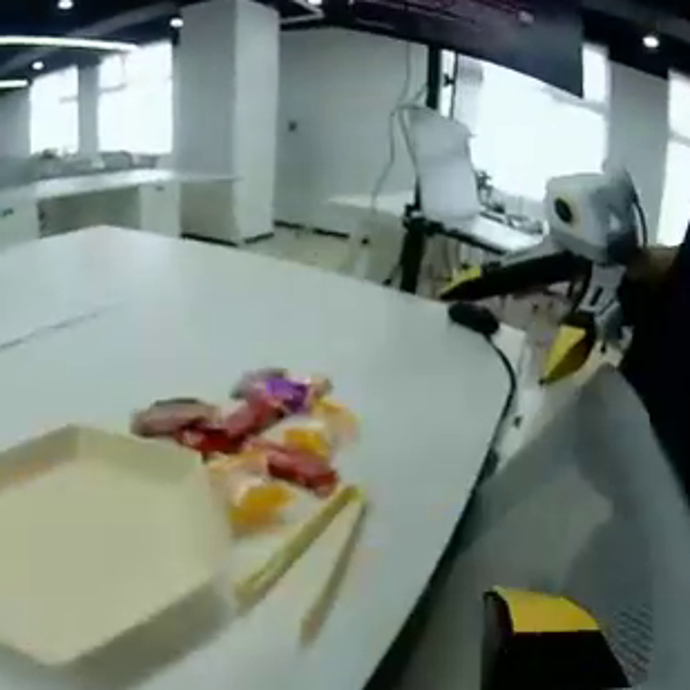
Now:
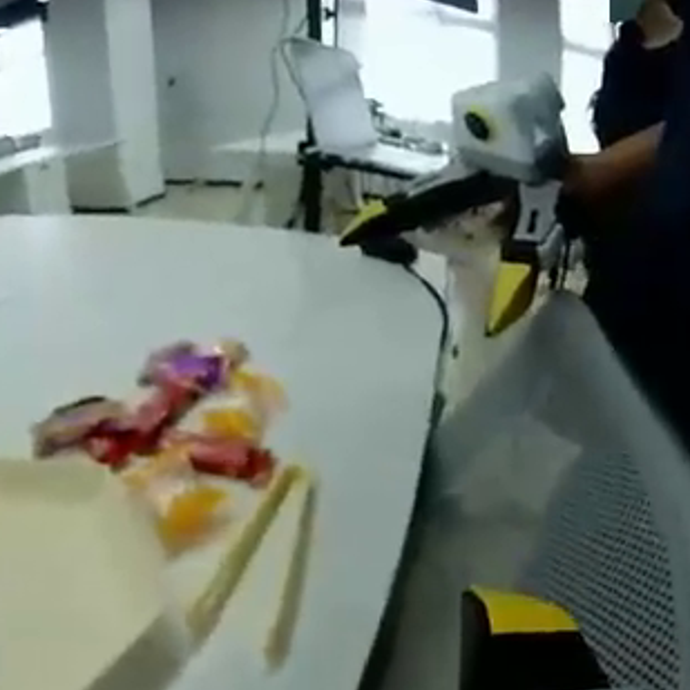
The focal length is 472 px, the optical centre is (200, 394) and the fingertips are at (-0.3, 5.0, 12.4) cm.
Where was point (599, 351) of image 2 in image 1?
[639, 429]
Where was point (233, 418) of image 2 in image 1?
[310, 437]
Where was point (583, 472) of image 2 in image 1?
[610, 534]
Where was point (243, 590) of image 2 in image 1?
[289, 578]
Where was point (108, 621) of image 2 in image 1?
[170, 578]
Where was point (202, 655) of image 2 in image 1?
[242, 624]
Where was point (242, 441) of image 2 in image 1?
[314, 457]
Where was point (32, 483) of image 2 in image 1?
[128, 455]
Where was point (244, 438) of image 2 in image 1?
[317, 455]
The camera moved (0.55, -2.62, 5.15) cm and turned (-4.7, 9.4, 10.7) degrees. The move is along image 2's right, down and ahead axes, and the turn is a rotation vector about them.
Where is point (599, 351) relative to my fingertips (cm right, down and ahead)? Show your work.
Match in image 1: (639, 429)
Lens distortion: too large to triangulate
Depth ≈ 20.2 cm
Right of the camera ≈ 23.4 cm
Down from the camera ≈ -2.5 cm
From the fingertips = (right, down, depth) − fingertips = (23.4, -2.5, 20.2) − (-0.3, 5.0, 12.4) = (23.7, -7.5, 7.8) cm
Between the fingers? no
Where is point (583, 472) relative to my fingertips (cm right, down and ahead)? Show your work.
Match in image 1: (610, 534)
Lens distortion: too large to triangulate
Depth ≈ 19.8 cm
Right of the camera ≈ 21.6 cm
Down from the camera ≈ 4.4 cm
From the fingertips = (right, down, depth) − fingertips = (21.6, 4.4, 19.8) − (-0.3, 5.0, 12.4) = (21.9, -0.6, 7.4) cm
Between the fingers? no
